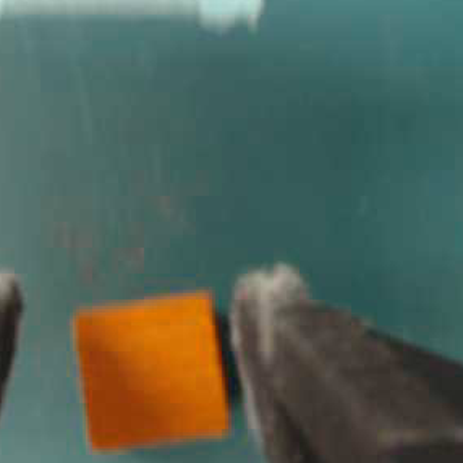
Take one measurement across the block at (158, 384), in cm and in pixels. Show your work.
Actual span ≈ 2.6 cm
Opposite edges: (146, 299), (167, 444)
Span in pixels = sqrt((167 - 146)^2 + (444 - 299)^2) = 147 px
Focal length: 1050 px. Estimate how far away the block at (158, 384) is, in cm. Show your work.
Distance = focal length * actual span / span in pixels = 1050 * 2.6 / 147 = 18.6 cm
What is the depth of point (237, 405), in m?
0.199
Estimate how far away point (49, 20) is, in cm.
21.3
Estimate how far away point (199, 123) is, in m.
0.210
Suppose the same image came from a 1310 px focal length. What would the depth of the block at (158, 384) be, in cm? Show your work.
Distance = focal length * actual span / span in pixels = 1310 * 2.6 / 147 = 23.2 cm
